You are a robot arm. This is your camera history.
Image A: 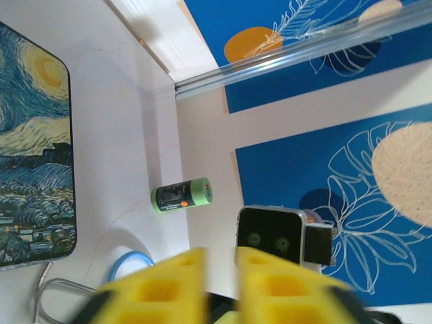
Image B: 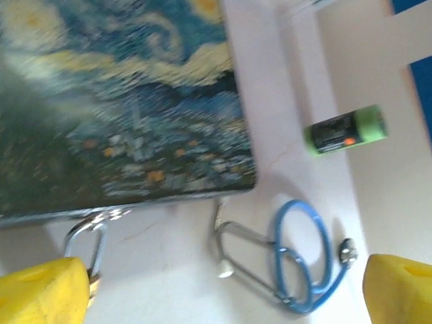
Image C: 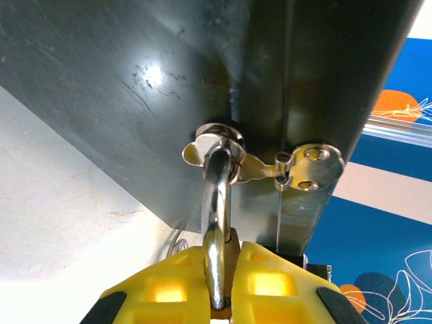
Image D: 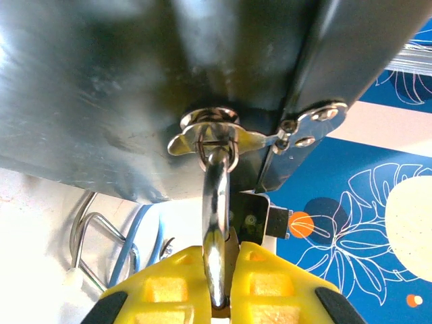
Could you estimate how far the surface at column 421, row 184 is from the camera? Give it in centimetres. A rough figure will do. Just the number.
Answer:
63
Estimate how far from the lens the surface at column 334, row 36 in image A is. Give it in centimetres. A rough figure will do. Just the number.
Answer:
71
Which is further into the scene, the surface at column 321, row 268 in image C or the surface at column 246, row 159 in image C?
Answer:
surface at column 321, row 268 in image C
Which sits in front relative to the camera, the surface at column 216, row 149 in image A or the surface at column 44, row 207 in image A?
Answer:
surface at column 44, row 207 in image A
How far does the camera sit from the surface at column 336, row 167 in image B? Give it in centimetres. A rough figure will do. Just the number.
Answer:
60
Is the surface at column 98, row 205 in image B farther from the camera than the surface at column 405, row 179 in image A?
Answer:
No.
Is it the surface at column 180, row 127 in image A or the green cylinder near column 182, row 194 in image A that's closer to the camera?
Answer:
green cylinder near column 182, row 194 in image A
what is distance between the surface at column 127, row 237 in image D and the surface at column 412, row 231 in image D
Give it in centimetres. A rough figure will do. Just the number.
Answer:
64
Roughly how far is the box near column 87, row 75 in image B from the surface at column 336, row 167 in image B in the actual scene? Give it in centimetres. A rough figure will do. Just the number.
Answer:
51
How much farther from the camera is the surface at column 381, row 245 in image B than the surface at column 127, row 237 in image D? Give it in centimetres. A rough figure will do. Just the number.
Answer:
39
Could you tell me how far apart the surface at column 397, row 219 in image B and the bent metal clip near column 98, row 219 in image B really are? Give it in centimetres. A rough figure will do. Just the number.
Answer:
63
